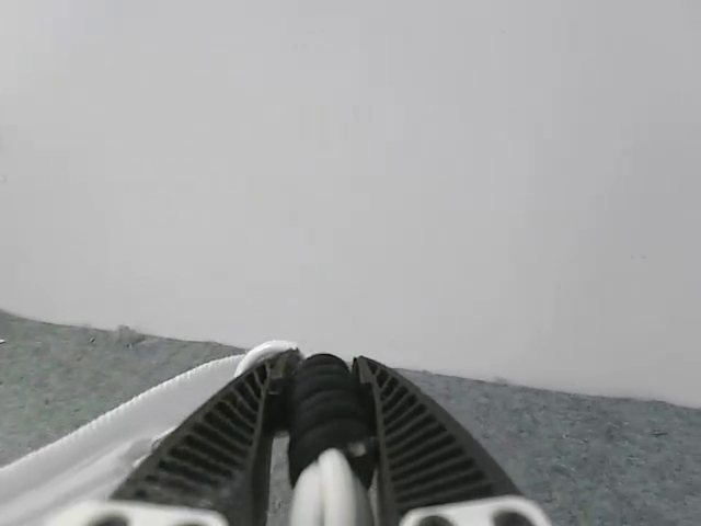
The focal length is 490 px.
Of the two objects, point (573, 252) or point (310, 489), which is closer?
point (310, 489)

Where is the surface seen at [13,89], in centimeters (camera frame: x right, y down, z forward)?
(-36.7, -18.4, 52.1)

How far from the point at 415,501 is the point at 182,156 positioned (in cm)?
48.1

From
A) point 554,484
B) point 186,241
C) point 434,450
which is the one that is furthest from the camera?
point 186,241

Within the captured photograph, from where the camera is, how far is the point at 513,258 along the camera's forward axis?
44.9cm

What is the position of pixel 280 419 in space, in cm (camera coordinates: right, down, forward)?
(-1.8, 3.5, 11.1)

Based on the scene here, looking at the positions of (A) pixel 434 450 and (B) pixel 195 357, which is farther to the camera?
(B) pixel 195 357

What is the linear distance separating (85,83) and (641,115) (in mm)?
507

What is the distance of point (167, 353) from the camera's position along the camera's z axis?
56.7 cm

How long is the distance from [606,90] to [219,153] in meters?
0.342

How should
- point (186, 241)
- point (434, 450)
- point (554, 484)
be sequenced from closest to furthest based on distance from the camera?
1. point (434, 450)
2. point (554, 484)
3. point (186, 241)

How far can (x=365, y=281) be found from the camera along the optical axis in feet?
1.628

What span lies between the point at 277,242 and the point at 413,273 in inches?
5.60

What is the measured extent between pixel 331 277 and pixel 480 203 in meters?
0.167

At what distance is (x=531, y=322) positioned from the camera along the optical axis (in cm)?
46.9

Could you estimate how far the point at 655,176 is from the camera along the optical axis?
39.2cm

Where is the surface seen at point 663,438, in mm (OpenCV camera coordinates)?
(254, 147, 414)

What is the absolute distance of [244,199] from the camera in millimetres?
496

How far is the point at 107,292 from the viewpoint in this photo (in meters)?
0.588

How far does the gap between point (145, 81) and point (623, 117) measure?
425 millimetres

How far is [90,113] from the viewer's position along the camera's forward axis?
0.507 meters

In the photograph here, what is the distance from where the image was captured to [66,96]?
0.508m

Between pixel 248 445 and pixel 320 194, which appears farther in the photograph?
pixel 320 194
